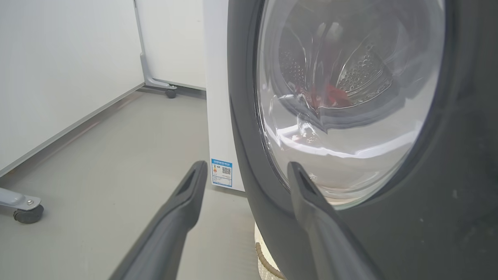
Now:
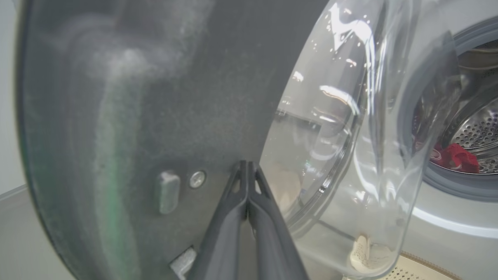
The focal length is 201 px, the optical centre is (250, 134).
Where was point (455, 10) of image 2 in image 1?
out of view
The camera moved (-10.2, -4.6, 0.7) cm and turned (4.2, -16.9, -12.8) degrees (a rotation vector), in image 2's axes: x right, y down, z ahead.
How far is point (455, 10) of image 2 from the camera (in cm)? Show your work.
Same point in image 1: out of view, so can't triangulate
Estimated depth ≈ 28.0 cm
